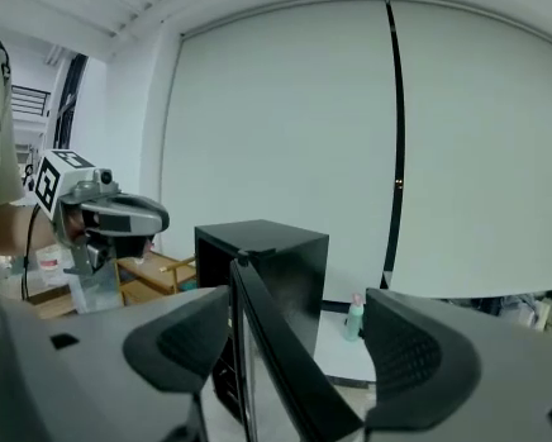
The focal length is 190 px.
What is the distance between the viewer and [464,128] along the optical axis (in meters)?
0.68

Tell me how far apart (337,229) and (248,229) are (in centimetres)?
57.4

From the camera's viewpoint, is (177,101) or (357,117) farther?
(177,101)

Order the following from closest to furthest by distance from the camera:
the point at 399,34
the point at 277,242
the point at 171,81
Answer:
the point at 277,242, the point at 399,34, the point at 171,81

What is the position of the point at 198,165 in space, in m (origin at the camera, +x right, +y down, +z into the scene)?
(-0.586, -0.403, 1.345)

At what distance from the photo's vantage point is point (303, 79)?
38.56 inches

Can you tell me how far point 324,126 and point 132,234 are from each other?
42.17 inches

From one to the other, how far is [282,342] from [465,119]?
51.79 inches

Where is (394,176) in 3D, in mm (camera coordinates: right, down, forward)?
(647, -233, 913)

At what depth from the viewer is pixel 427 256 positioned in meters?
0.88

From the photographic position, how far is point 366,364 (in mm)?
801

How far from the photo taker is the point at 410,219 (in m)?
0.89

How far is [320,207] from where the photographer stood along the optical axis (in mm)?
1087

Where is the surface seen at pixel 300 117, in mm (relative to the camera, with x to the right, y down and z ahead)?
(141, -618, 1031)

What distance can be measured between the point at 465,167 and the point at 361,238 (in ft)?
2.36

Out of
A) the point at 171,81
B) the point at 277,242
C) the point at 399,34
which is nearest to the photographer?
the point at 277,242

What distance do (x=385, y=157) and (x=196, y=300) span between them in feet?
3.64

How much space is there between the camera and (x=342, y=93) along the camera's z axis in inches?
36.15

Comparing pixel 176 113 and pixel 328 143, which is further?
pixel 176 113

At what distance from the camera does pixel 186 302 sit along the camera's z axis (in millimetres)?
75

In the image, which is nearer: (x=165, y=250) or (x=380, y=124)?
(x=380, y=124)

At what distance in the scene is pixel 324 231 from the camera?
110.5 centimetres

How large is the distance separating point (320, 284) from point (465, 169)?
3.231 feet
